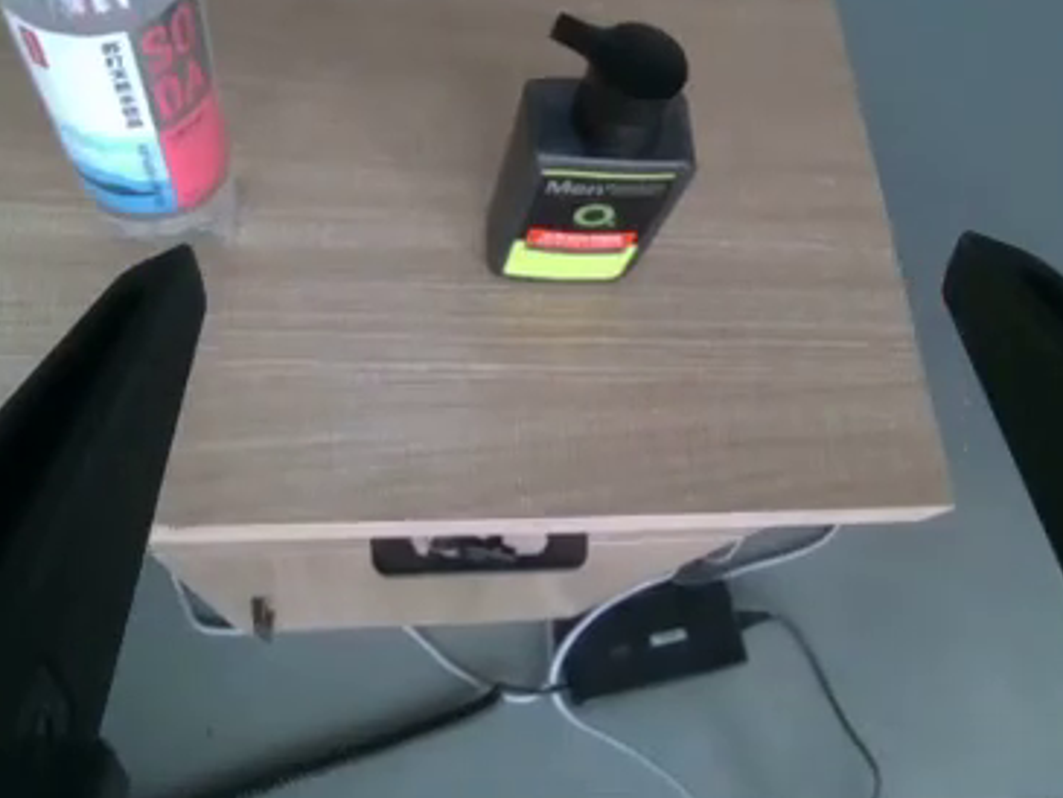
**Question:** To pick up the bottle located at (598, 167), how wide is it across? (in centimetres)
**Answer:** About 6.9 centimetres across.

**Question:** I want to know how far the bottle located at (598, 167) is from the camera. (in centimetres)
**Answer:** I'd estimate 35.6 centimetres.

